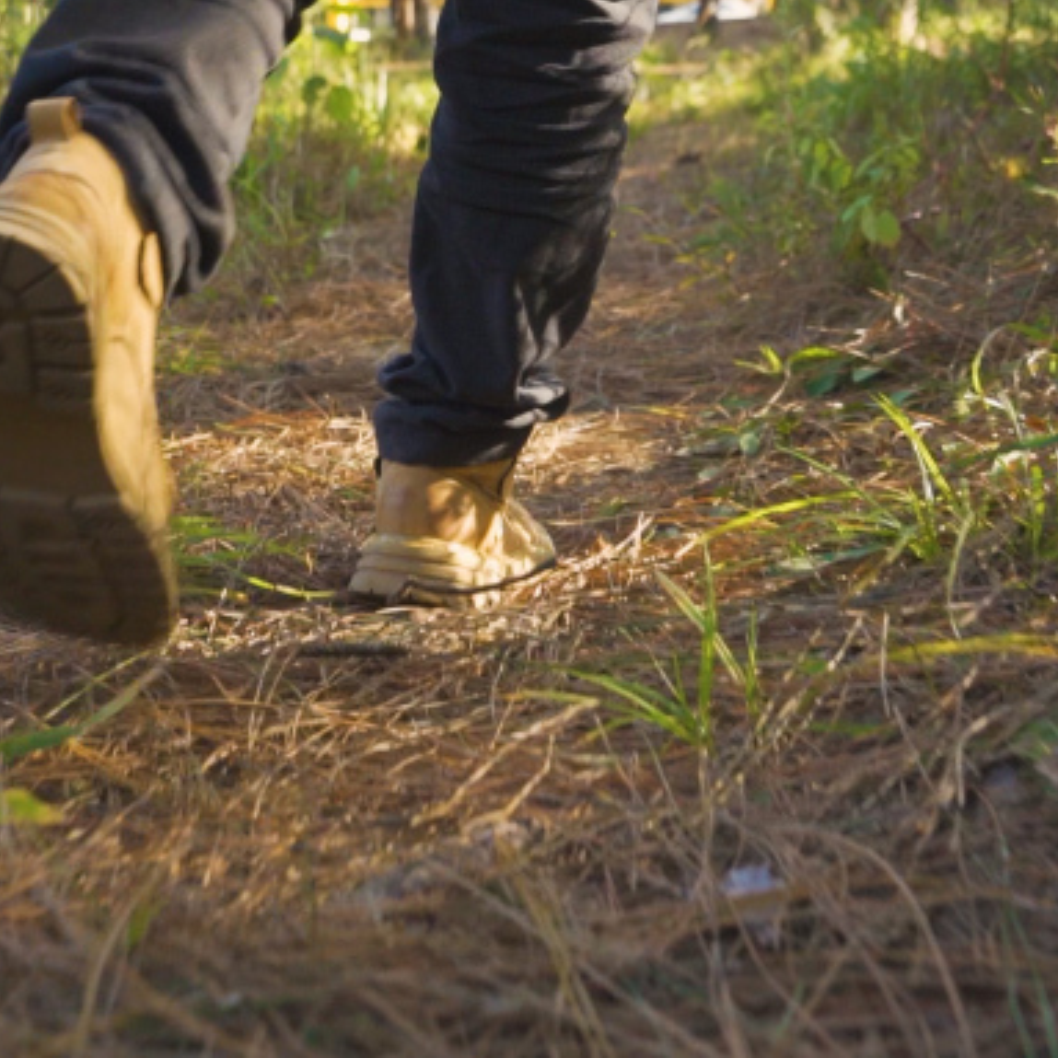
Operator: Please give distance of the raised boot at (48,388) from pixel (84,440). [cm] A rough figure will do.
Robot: 4
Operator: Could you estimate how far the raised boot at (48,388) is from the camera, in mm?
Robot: 1237
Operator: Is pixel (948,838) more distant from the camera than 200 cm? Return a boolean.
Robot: false
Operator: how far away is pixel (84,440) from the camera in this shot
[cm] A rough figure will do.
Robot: 125
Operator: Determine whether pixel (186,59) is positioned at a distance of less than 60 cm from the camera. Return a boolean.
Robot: false
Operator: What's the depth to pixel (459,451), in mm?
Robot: 1674
